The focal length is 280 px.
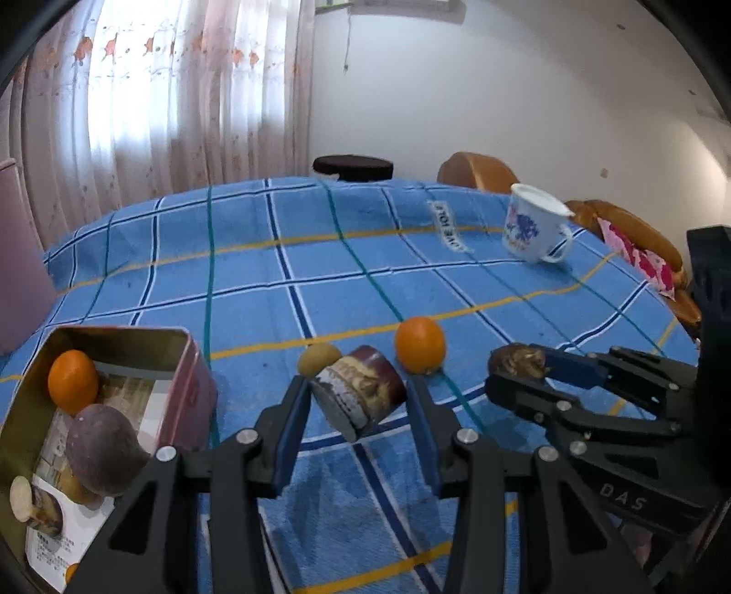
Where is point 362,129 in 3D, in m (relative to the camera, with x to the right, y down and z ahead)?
(0.039, -1.578, 2.030)

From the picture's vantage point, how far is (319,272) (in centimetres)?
27.3

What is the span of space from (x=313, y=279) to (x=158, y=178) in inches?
44.42

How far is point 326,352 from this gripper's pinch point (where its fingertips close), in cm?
4.3

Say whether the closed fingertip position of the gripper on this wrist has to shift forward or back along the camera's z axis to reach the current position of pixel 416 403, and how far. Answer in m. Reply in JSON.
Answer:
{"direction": "back", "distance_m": 0.033}

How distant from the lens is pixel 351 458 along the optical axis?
13.6 cm

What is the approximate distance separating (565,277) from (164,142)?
1.398 metres

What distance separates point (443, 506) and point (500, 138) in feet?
8.612

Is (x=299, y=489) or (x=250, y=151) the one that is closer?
(x=299, y=489)

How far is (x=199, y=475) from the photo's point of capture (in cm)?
6.1

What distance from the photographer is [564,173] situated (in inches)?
71.68

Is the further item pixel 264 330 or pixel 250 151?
pixel 250 151

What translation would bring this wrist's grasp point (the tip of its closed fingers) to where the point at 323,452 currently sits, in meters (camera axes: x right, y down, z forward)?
(-0.018, 0.041, 0.007)

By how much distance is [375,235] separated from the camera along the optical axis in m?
0.341

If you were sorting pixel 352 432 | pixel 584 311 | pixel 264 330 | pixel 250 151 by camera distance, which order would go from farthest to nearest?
pixel 250 151 → pixel 584 311 → pixel 264 330 → pixel 352 432

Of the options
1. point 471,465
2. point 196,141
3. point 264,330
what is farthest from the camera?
point 196,141

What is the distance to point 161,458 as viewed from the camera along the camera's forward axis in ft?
0.194

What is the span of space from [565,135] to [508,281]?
2656mm

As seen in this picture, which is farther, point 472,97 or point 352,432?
point 472,97

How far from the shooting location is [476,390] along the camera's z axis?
0.176 meters

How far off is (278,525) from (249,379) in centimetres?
9.5

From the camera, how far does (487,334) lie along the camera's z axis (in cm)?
22.0

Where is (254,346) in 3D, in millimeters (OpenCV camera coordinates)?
(-74, 24, 191)

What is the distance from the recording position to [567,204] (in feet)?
6.249

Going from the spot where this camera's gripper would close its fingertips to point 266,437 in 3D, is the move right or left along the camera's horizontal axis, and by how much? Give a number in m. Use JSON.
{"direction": "left", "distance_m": 0.028}

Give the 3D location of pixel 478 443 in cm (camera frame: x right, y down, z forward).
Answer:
(3.6, 3.9, 7.1)

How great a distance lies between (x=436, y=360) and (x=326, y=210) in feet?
0.777
